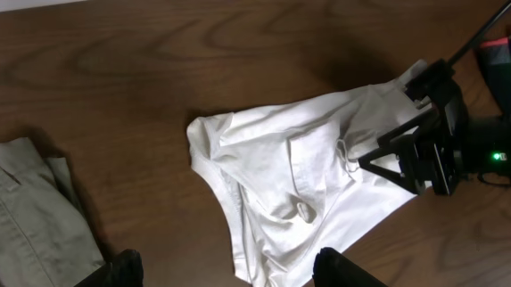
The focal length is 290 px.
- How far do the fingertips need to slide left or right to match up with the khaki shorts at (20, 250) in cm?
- It's 19.4 centimetres left.
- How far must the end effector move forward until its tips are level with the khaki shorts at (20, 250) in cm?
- Something like 13.1 centimetres.
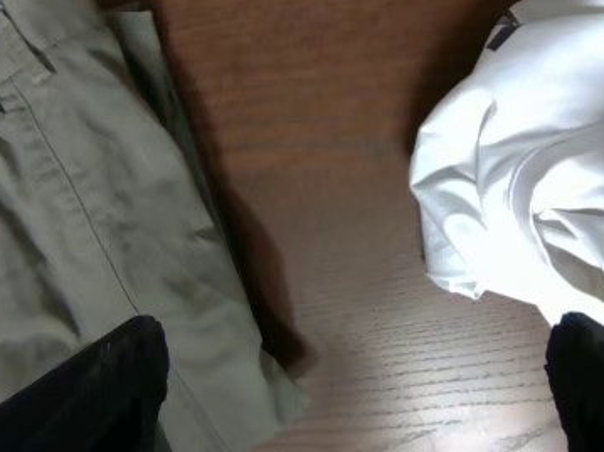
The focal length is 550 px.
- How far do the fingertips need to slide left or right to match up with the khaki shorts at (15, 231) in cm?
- It's 16.9 centimetres left.
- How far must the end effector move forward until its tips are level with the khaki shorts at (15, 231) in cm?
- Something like 15.3 centimetres.
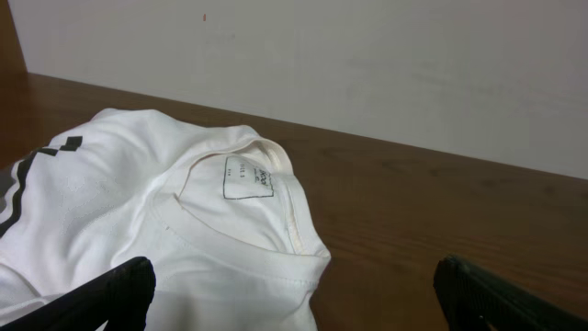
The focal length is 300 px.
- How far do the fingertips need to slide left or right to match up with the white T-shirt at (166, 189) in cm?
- It's 10.1 centimetres left.
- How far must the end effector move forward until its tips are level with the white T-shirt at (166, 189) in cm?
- Something like 13.1 centimetres.
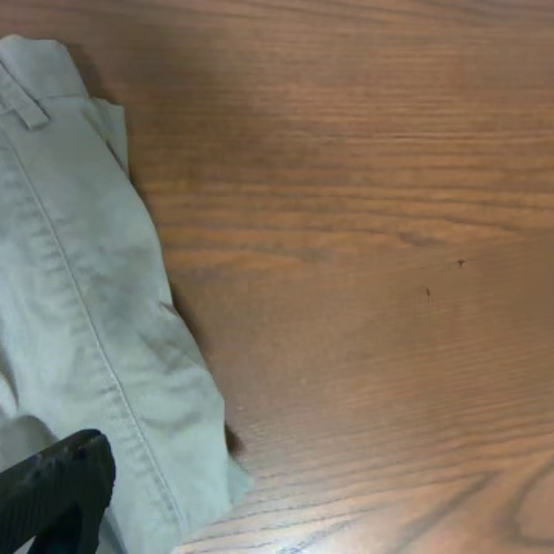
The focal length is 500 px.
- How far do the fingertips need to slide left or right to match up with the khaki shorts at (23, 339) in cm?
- It's 15.6 centimetres left.
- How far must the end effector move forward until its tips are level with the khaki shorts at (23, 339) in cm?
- Something like 12.9 centimetres.
